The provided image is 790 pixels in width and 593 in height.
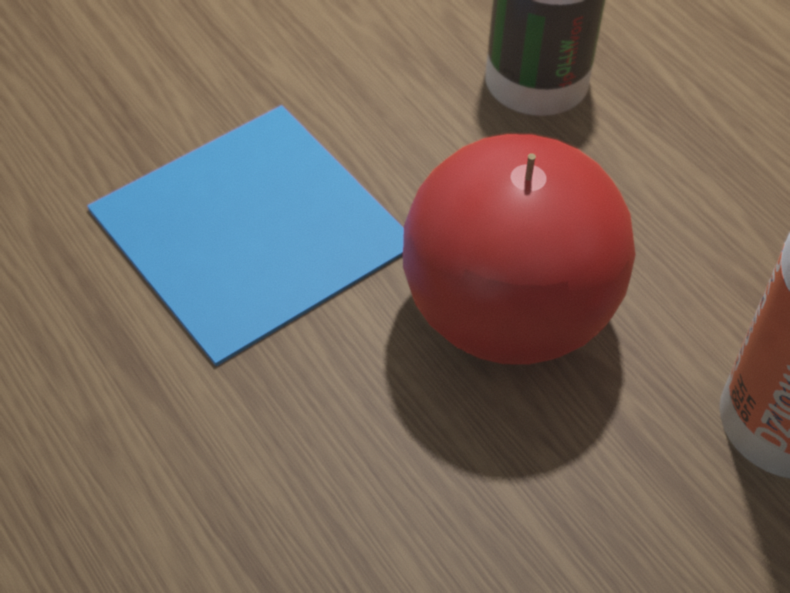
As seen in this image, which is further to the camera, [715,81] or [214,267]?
[715,81]

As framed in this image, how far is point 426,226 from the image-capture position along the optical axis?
0.423 m

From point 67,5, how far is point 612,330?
11.38 inches

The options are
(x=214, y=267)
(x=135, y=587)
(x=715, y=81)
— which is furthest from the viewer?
(x=715, y=81)

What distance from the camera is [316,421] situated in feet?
1.464

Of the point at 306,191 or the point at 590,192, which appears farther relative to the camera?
the point at 306,191

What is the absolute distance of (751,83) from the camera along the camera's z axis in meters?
0.551

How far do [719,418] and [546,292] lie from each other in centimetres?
9.0

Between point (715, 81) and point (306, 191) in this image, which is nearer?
point (306, 191)

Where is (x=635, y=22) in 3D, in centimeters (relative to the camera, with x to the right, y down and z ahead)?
(10.9, -12.4, 57.4)

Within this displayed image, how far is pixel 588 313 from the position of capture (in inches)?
16.52

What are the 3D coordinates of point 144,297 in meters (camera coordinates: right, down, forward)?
(-0.094, 0.000, 0.477)

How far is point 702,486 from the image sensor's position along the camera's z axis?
43.4 centimetres

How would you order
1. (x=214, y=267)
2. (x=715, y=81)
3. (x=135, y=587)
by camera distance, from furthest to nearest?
1. (x=715, y=81)
2. (x=214, y=267)
3. (x=135, y=587)

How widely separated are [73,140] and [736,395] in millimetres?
283

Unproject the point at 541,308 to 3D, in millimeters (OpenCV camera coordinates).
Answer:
(48, 4, 411)

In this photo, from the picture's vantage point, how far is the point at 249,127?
527 millimetres

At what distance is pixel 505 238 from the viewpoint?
407 millimetres

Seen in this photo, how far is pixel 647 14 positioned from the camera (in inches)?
22.72

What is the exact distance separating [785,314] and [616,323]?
0.315ft

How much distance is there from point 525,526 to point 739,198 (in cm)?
17.5

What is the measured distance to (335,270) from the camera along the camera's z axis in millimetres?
483

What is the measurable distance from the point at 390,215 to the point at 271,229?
1.86 inches
